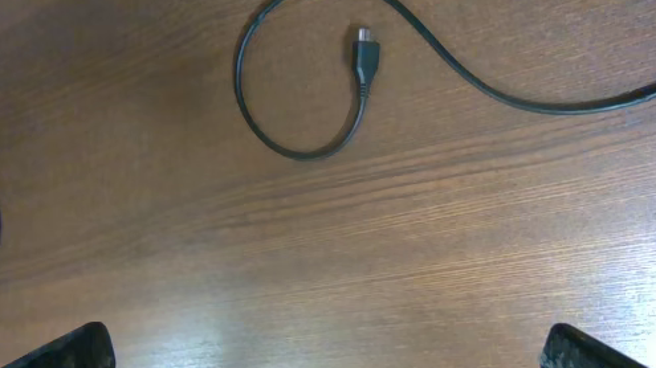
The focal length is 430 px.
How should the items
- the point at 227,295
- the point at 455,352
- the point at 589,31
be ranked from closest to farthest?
1. the point at 589,31
2. the point at 455,352
3. the point at 227,295

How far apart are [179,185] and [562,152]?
336 mm

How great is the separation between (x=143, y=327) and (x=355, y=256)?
26.2 centimetres

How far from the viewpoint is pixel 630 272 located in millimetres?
313

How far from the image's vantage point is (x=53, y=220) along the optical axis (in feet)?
1.58

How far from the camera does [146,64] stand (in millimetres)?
413

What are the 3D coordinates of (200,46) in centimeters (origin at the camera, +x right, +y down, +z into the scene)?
(-11.5, -12.4, 39.3)

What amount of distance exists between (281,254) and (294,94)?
146mm

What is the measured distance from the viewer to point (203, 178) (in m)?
0.41

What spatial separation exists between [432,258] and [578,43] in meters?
0.19

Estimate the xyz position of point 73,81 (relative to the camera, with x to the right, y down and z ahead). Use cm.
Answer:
(-26.3, -10.6, 44.3)

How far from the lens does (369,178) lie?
36.3cm

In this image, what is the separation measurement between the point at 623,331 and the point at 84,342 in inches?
14.55

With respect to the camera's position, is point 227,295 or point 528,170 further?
point 227,295

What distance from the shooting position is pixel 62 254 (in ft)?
1.60

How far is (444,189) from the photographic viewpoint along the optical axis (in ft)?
1.13

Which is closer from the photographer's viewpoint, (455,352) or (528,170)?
(528,170)

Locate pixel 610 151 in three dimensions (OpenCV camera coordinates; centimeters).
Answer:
(20.1, -2.3, 30.6)

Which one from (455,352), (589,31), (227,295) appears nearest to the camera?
(589,31)

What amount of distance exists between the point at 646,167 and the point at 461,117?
0.428ft

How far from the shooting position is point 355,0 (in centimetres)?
34.5

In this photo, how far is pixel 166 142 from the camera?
41.9cm

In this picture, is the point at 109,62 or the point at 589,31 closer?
the point at 589,31
